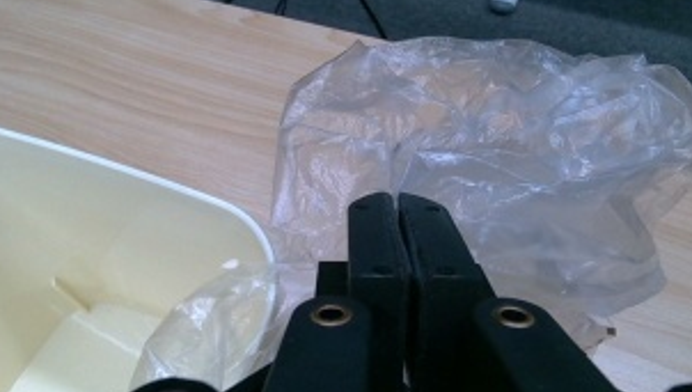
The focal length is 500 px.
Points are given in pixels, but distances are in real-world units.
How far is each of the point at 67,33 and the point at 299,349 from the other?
42.9 cm

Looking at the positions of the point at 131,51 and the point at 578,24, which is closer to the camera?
the point at 131,51

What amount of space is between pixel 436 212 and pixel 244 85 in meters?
0.285

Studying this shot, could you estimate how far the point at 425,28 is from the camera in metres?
1.383

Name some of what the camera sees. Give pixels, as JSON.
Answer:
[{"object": "film", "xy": [505, 122]}]

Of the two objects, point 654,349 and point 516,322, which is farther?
point 654,349

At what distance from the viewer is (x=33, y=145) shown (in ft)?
0.479

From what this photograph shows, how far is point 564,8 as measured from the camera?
1.417 metres

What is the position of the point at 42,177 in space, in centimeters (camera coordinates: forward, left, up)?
(16.0, 9.8, 0.6)

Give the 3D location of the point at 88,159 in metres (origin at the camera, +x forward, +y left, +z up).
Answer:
(0.140, 0.072, 0.010)

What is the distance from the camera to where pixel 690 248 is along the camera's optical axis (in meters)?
0.276

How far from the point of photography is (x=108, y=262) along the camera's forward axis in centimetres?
20.6

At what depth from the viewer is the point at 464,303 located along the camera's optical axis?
0.077 metres

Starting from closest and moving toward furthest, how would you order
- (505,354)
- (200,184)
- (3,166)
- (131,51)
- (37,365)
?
1. (505,354)
2. (3,166)
3. (37,365)
4. (200,184)
5. (131,51)

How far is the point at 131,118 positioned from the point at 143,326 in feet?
0.524

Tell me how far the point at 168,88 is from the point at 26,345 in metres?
0.195

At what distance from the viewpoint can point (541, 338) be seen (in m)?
0.064

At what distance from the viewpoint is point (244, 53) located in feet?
1.242
